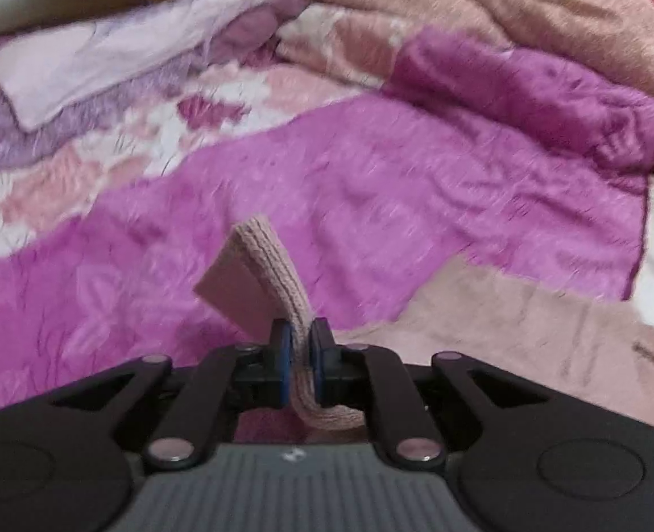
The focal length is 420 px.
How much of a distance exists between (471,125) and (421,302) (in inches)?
12.52

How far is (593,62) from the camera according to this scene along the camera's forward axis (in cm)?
50.7

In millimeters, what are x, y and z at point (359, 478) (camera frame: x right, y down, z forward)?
(5, 30, 54)

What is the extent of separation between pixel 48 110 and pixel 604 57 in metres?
0.789

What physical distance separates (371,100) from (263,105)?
14.8 cm

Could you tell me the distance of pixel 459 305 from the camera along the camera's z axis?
0.267 metres

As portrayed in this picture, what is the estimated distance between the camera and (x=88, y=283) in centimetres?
26.3

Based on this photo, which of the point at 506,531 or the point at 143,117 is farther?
the point at 143,117

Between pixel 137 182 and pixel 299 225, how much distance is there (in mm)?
156

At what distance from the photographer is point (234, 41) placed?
0.607m

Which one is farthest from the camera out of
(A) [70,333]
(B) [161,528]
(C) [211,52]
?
(C) [211,52]

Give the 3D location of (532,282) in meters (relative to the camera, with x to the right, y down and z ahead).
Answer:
(0.157, 0.015, 0.297)

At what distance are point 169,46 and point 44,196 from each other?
330mm

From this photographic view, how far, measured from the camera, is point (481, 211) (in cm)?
38.1

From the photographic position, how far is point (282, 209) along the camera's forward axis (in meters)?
0.351

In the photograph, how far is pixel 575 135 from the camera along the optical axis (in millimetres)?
452

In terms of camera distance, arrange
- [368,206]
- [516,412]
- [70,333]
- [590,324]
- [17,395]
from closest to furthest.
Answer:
[516,412], [17,395], [70,333], [590,324], [368,206]

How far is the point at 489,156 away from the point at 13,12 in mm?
938

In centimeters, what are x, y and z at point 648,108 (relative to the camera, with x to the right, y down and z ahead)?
(44.0, -19.6, 41.9)

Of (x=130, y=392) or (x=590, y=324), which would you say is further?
(x=590, y=324)

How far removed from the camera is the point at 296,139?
1.493 feet

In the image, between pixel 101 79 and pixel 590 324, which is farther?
pixel 101 79

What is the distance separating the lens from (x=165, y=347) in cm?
22.8
